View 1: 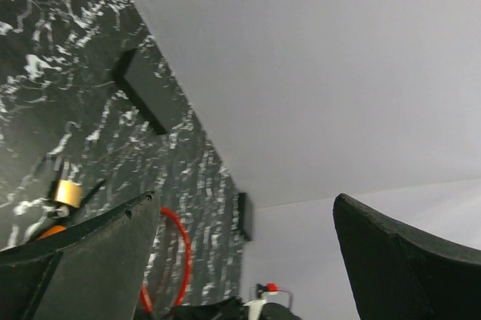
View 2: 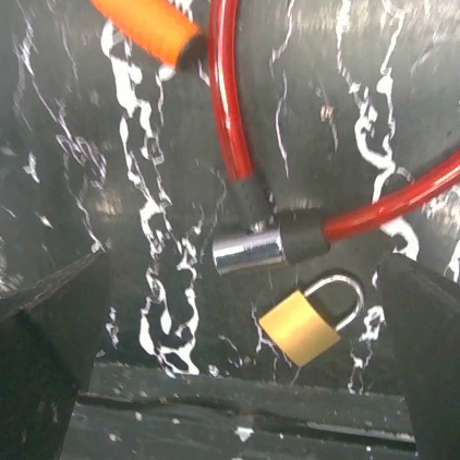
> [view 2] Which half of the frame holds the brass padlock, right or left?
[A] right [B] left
A
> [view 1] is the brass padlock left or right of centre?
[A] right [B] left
B
